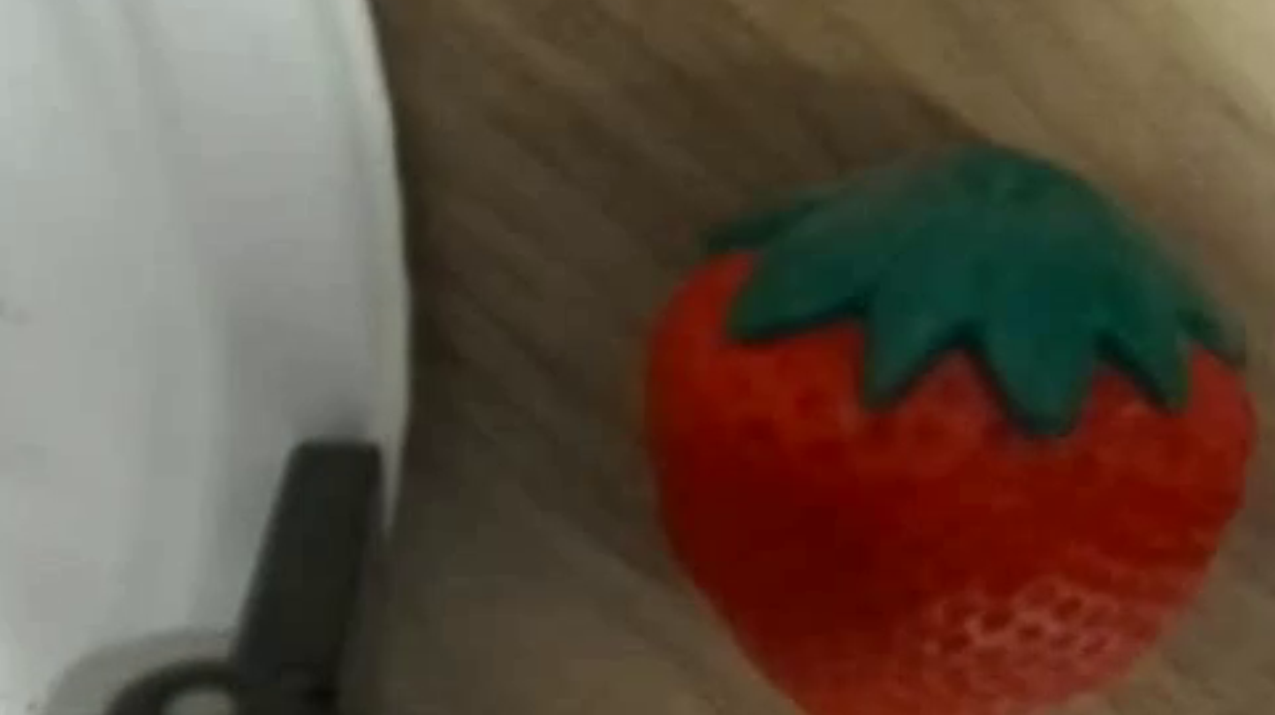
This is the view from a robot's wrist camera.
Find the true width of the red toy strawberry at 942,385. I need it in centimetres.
4.6
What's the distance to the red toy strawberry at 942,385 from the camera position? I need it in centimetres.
13.8
